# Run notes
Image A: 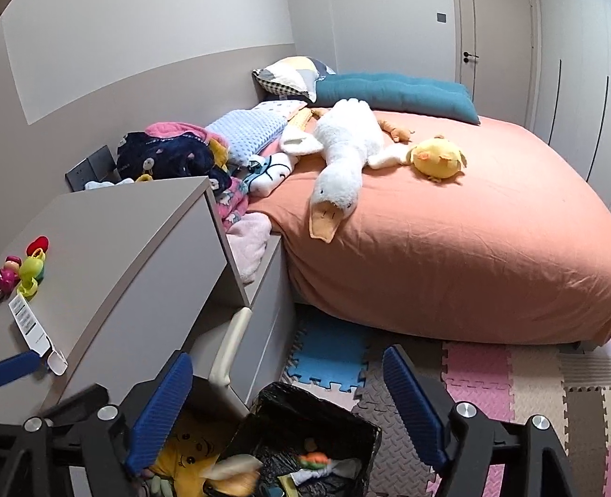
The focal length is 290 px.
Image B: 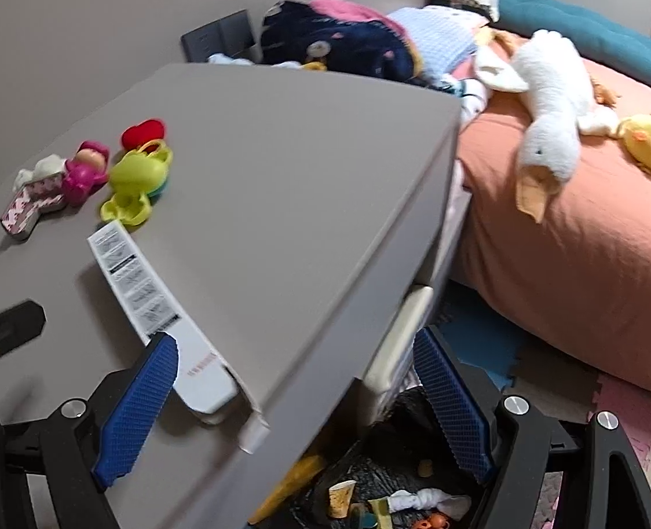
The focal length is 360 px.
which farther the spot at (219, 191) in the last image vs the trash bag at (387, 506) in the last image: The trash bag at (387, 506) in the last image
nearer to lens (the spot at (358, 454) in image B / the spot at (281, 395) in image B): The spot at (281, 395) in image B
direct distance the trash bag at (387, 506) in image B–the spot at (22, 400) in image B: 75.9 cm
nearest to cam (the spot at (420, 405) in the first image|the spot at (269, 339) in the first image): The spot at (420, 405) in the first image
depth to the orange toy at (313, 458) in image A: 66.7 cm
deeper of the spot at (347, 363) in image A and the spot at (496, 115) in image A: The spot at (496, 115) in image A
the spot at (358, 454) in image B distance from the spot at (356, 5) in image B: 95.5 cm
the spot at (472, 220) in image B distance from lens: 73.9 cm
